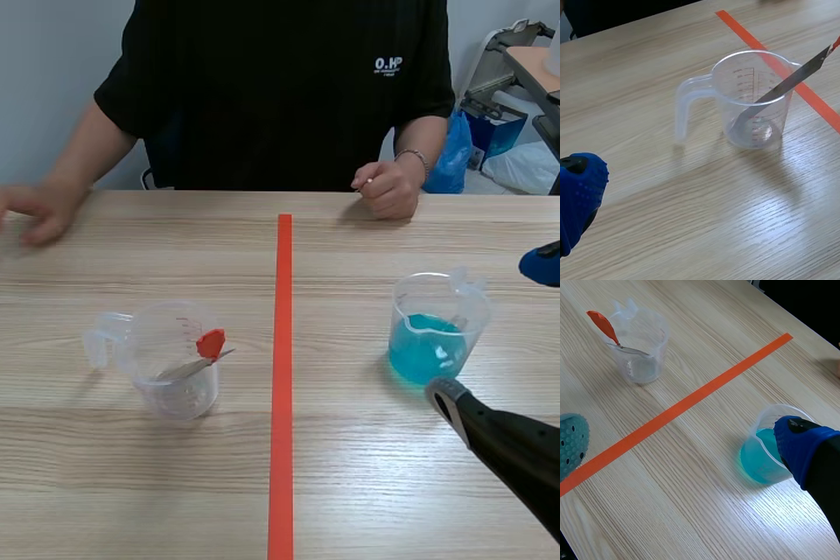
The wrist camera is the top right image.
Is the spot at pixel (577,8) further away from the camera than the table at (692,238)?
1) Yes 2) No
1
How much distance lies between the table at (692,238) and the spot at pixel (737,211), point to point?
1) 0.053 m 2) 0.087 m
1
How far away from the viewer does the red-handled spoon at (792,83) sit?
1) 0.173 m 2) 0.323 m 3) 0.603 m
2
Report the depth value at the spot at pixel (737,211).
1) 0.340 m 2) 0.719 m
1
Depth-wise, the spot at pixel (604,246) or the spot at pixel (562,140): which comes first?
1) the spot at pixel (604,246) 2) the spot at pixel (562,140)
1
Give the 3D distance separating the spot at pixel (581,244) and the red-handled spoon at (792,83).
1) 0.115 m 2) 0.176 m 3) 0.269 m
3
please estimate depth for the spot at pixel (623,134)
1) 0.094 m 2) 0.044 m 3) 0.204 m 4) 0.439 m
4
